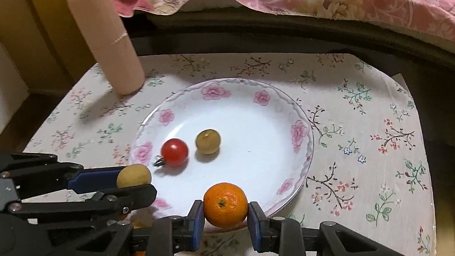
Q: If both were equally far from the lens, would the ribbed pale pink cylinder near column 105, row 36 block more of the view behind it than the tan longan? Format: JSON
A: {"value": "yes"}
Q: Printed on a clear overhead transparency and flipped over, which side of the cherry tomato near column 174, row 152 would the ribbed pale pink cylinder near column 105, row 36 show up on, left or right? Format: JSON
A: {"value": "right"}
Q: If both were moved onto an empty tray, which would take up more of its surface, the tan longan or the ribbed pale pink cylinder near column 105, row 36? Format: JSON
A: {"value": "the ribbed pale pink cylinder"}
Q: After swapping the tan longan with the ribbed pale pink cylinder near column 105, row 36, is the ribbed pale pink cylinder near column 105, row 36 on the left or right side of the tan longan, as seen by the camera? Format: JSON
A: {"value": "right"}
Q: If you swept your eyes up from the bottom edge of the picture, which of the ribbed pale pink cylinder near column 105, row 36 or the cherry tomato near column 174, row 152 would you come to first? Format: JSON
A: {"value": "the cherry tomato"}
